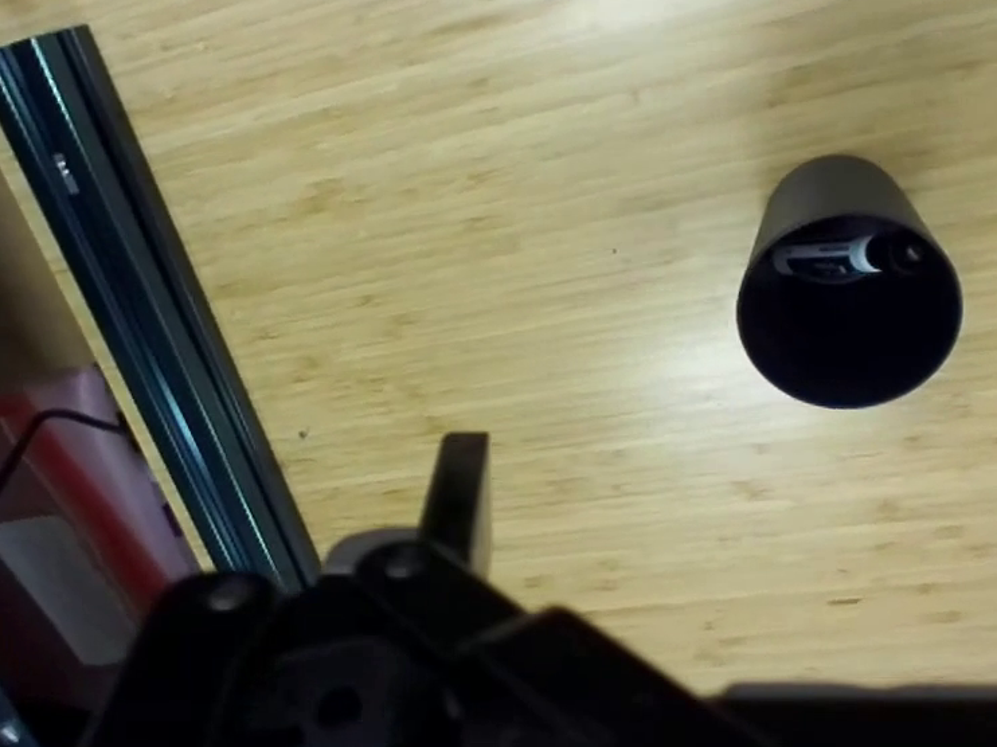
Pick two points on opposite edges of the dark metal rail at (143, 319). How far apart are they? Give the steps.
True span: about 6.1 cm
Endpoints: (104, 337), (202, 292)
Span in pixels = sqrt((202 - 104)^2 + (337 - 292)^2) = 108 px
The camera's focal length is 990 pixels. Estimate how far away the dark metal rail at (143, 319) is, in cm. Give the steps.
Depth = focal length * true span / span in pixels = 990 * 6.1 / 108 = 55.9 cm
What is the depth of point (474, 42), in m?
0.50
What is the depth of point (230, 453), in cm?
62.1
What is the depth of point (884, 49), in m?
0.47
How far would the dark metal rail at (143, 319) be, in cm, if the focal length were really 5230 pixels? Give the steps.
Depth = focal length * true span / span in pixels = 5230 * 6.1 / 108 = 295.4 cm
